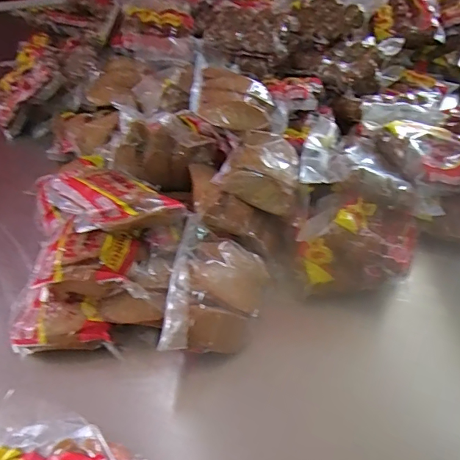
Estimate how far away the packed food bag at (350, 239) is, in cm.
50.8
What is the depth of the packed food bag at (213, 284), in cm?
45.7
